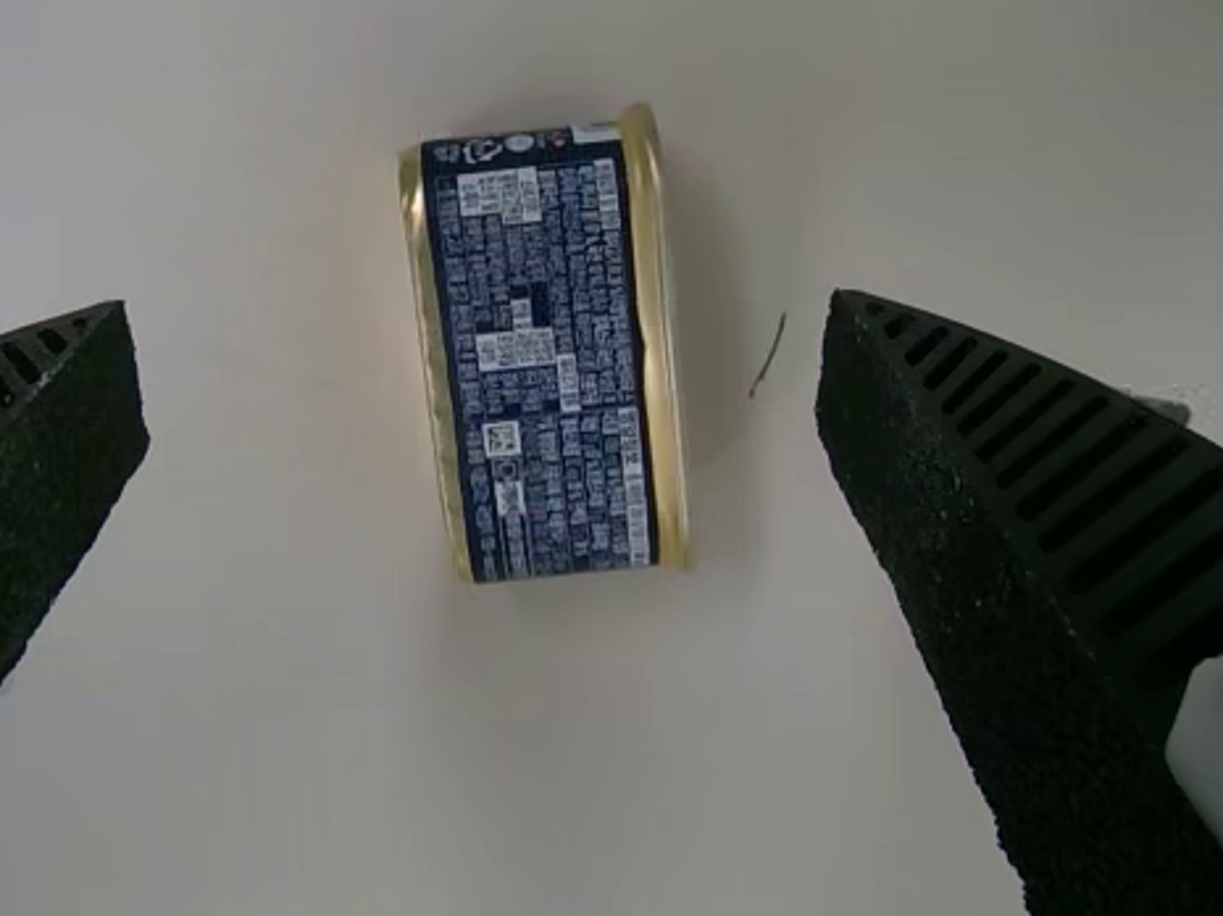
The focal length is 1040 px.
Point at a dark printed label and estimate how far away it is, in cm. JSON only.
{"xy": [527, 211], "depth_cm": 19.8}
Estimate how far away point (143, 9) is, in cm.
23.5
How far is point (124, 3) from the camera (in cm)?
23.4
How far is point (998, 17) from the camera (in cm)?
25.6
